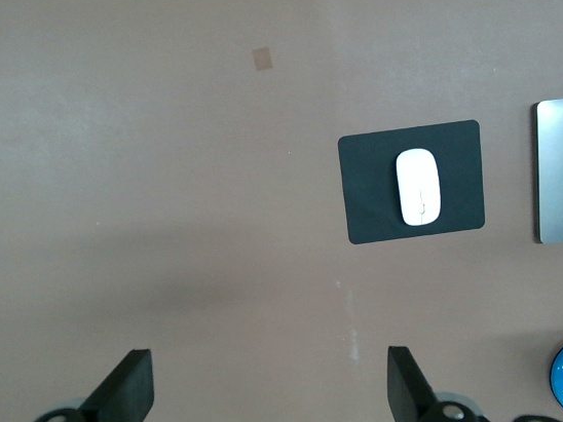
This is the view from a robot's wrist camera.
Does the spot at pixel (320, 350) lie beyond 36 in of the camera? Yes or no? no
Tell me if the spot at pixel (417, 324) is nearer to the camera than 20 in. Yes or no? no
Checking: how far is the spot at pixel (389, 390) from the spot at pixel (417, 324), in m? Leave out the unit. 0.525
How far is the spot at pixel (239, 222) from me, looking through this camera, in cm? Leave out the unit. 60.3
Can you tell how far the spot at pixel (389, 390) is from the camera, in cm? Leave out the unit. 14.4
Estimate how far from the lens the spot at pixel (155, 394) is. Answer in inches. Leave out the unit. 26.3
